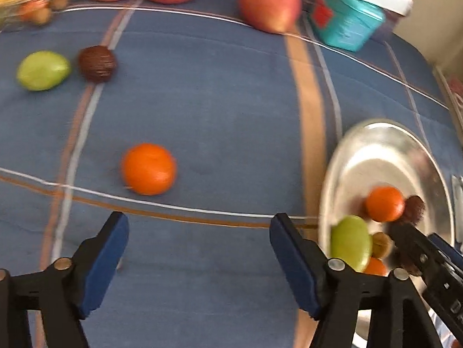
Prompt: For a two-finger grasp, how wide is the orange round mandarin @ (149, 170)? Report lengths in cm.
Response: about 4 centimeters

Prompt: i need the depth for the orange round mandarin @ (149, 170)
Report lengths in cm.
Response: about 16 centimeters

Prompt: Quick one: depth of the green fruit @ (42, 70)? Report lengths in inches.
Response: about 7 inches

